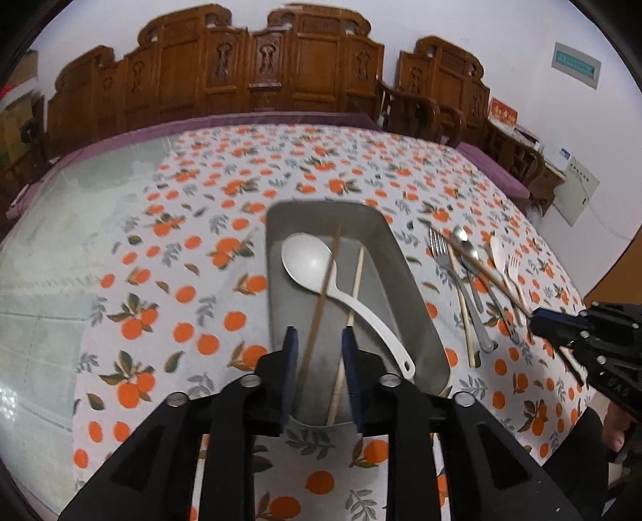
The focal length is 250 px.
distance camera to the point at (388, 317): 235 mm
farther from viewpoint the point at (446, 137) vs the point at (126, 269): The point at (446, 137)
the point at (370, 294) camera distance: 250 mm
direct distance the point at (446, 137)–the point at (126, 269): 1192 mm
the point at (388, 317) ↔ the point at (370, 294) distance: 31 mm
